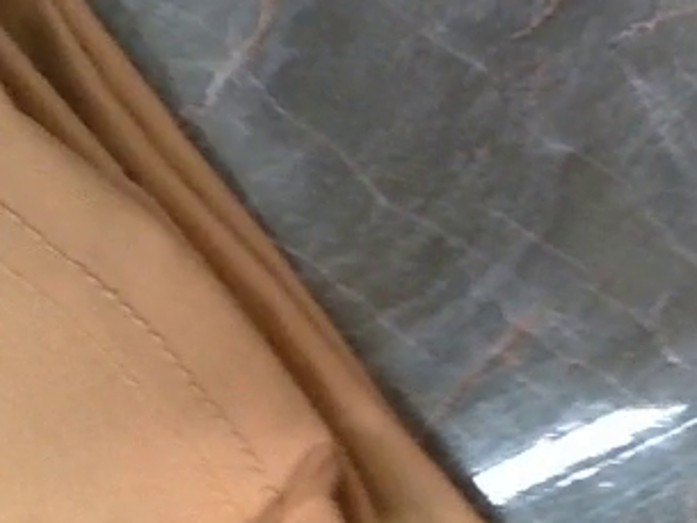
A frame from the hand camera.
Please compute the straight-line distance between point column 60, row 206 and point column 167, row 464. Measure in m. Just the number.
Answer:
0.037
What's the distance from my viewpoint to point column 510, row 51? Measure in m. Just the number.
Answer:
0.104
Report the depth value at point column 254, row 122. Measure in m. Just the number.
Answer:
0.112
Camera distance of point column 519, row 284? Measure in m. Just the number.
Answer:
0.112
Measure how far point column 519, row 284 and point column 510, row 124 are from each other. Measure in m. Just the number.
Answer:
0.020
